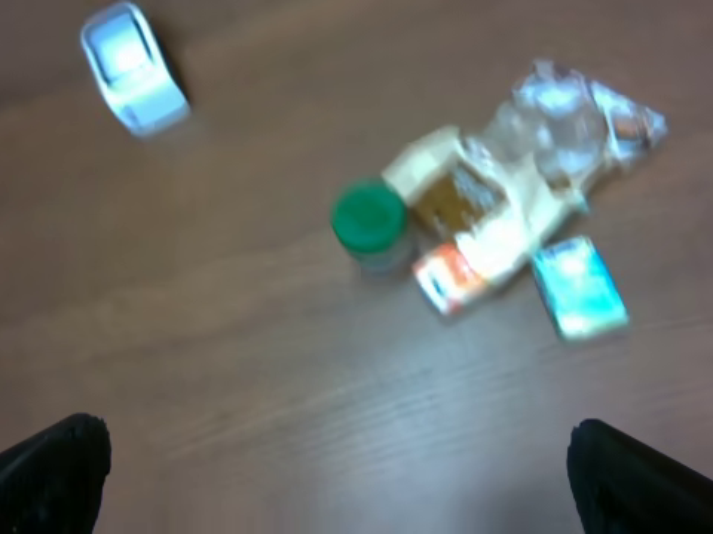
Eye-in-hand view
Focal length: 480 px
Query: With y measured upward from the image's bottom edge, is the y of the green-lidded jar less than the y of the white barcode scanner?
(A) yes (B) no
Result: A
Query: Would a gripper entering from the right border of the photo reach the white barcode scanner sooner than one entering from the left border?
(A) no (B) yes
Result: A
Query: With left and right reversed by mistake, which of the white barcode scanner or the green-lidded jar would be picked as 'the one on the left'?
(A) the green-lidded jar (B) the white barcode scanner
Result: A
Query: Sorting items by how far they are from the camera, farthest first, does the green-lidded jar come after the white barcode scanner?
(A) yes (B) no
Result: A
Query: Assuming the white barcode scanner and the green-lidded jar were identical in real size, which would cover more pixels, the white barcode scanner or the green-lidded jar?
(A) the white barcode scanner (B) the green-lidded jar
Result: B
